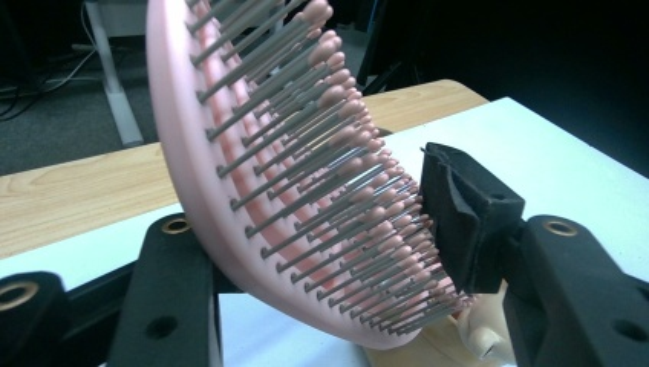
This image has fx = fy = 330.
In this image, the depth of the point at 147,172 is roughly 28.8 cm.
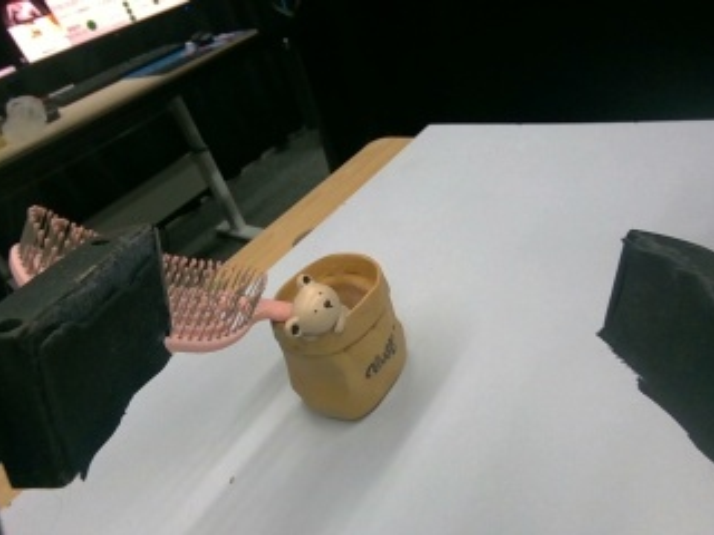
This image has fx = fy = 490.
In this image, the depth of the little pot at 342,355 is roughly 28.4 cm.
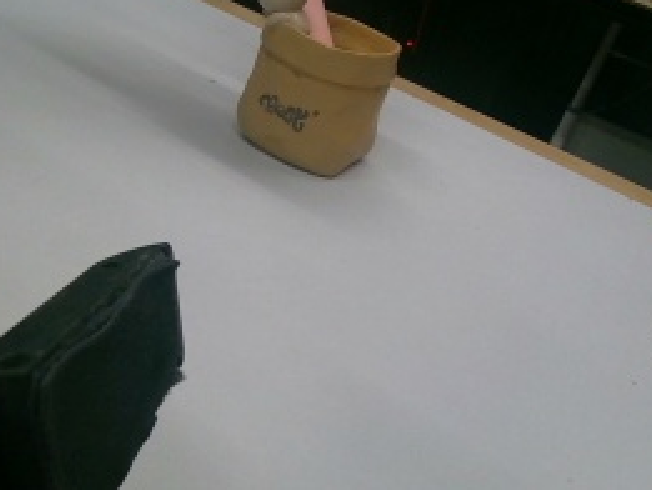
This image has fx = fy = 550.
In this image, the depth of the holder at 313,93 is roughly 29.4 cm.
